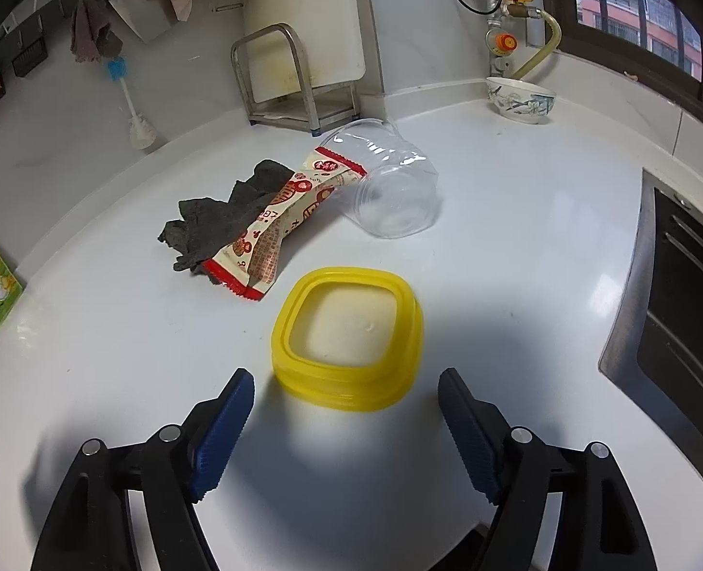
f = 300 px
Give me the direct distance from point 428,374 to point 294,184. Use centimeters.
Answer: About 13.0 centimeters, straight-line.
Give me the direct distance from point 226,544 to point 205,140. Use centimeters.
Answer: About 55.6 centimeters, straight-line.
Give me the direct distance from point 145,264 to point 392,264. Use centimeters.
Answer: About 21.5 centimeters, straight-line.
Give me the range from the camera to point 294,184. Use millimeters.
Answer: It's about 170 millimeters away.
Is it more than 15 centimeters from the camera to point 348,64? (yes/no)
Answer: Yes.
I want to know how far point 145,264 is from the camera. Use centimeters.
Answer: About 22.1 centimeters.
